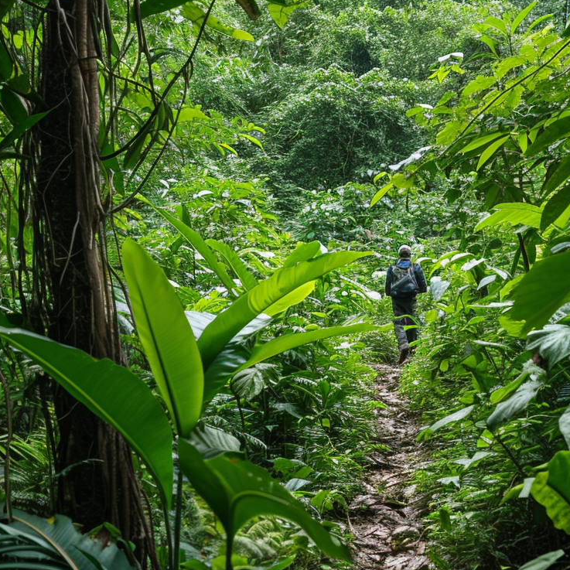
the large green leaf at [165, 336] width (real): 17 centimeters
the large green leaf at [165, 336] overall length: 69 centimeters
